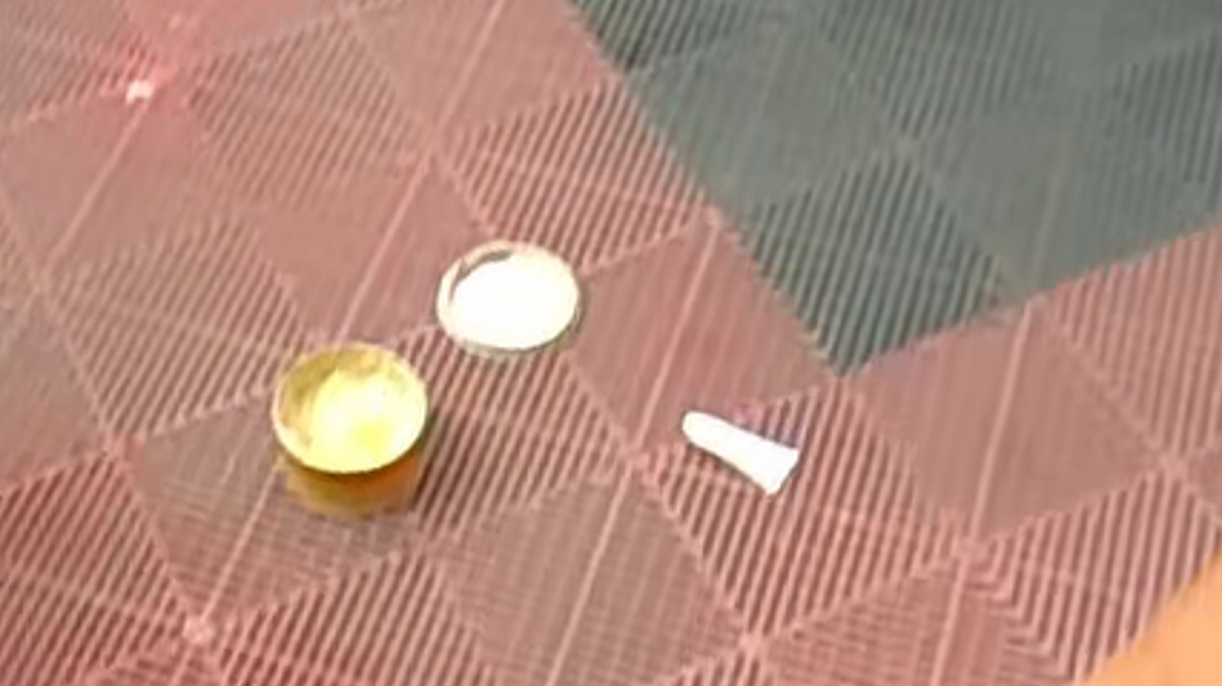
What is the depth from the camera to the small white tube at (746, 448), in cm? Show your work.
Edges: (679, 426), (793, 473)
Real size across the line of sight ≈ 10.3 cm
Apparent size = √((793 − 679)² + (473 − 426)²) = 123 px
Focal length ≈ 1960 px
Distance = focal length × real size / apparent size = 1960 × 10.3 / 123 = 164.1 cm
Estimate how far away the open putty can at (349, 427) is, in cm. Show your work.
Edges: (350, 340), (349, 513)
Real size across the line of sight ≈ 14.5 cm
Apparent size = √((350 − 349)² + (513 − 340)²) = 173 px
Distance = focal length × real size / apparent size = 1960 × 14.5 / 173 = 164.3 cm
